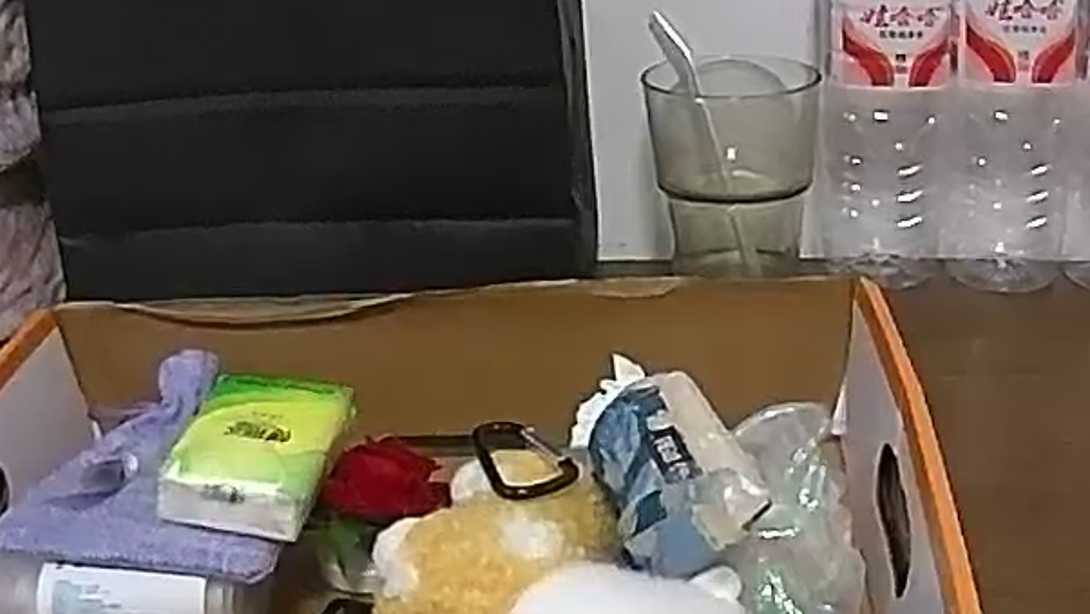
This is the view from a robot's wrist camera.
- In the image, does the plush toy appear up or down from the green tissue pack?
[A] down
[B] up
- A
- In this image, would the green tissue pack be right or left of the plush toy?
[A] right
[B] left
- B
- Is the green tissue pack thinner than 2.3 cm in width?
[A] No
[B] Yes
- A
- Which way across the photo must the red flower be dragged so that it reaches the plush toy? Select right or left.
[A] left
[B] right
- B
